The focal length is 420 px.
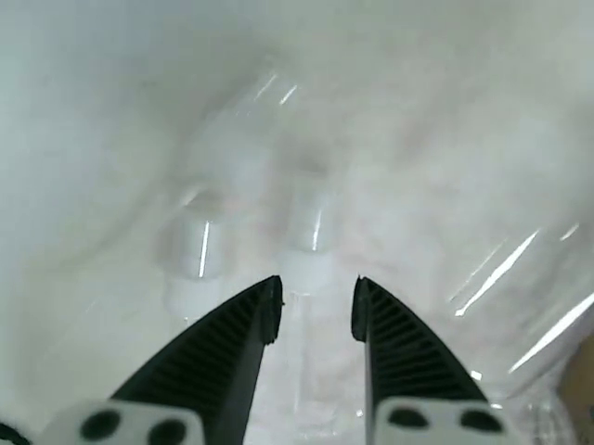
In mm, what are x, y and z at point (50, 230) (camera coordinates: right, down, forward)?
(-103, 3, 170)

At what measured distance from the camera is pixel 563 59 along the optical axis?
139mm

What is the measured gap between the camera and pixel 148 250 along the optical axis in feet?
0.570

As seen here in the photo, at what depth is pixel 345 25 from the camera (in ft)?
0.443

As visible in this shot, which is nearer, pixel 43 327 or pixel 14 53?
pixel 14 53

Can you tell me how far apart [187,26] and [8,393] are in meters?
0.204

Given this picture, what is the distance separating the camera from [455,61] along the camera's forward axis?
0.458 feet

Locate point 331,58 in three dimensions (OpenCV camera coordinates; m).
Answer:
(0.009, -0.055, 0.140)

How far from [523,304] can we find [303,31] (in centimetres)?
14.4

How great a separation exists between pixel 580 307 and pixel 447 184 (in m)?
0.087

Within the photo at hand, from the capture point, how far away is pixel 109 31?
0.137 metres

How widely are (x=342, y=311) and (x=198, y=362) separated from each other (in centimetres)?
10.1

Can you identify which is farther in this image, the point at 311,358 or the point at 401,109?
the point at 311,358

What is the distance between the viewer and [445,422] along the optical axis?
0.073 meters

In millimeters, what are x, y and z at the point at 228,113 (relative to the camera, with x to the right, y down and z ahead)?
(-27, -39, 148)

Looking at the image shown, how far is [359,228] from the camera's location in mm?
168

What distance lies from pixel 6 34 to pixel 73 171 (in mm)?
49

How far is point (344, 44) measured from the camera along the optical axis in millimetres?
138

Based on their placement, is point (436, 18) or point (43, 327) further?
point (43, 327)

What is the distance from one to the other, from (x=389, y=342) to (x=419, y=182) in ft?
0.253

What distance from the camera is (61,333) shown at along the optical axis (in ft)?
0.636
